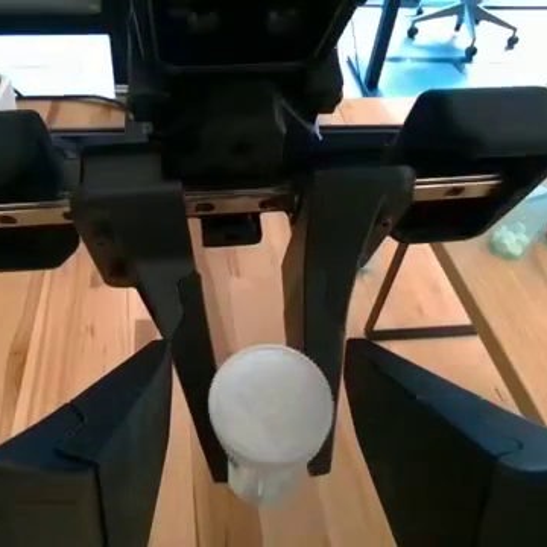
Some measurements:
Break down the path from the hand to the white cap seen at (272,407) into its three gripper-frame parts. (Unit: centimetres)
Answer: Right 0.0 centimetres, then down 0.4 centimetres, then back 1.3 centimetres
